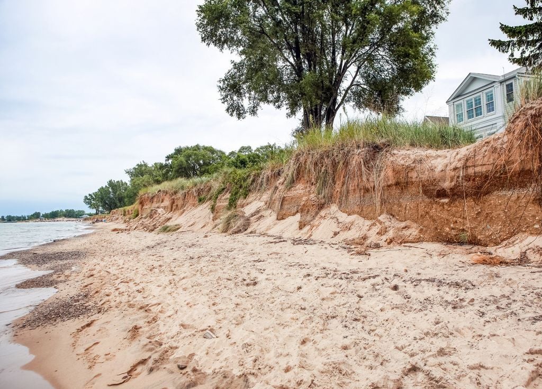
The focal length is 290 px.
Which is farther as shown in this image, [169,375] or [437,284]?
[437,284]

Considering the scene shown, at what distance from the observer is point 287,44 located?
13.3 metres

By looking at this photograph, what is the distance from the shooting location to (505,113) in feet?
14.9

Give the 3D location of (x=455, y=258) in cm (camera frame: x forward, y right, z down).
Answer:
(377, 238, 83)

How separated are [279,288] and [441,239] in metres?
2.80

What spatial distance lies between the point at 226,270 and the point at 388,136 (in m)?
4.28

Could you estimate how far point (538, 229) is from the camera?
3.64m

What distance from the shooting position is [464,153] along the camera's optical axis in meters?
4.53

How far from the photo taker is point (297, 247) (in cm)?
577

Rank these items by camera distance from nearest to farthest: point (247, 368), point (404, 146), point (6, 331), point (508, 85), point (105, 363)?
1. point (247, 368)
2. point (105, 363)
3. point (6, 331)
4. point (404, 146)
5. point (508, 85)

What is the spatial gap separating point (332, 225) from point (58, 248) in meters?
13.0

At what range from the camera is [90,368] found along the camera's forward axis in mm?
2604

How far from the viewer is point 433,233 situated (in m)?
4.69

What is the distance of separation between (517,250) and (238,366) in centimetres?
359

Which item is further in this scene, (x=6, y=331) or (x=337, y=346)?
(x=6, y=331)

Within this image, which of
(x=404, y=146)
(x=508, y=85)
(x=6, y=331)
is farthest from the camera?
(x=508, y=85)

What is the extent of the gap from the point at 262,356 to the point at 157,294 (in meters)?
2.39

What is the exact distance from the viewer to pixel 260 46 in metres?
13.1

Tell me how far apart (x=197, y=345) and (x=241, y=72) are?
49.5ft

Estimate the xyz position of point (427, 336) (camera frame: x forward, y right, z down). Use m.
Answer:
(2.15, 1.15, 1.05)

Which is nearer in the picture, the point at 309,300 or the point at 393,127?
the point at 309,300

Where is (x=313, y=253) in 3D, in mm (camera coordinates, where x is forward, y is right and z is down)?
(5094, 742, 1028)

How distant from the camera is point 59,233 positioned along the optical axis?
27.8 metres
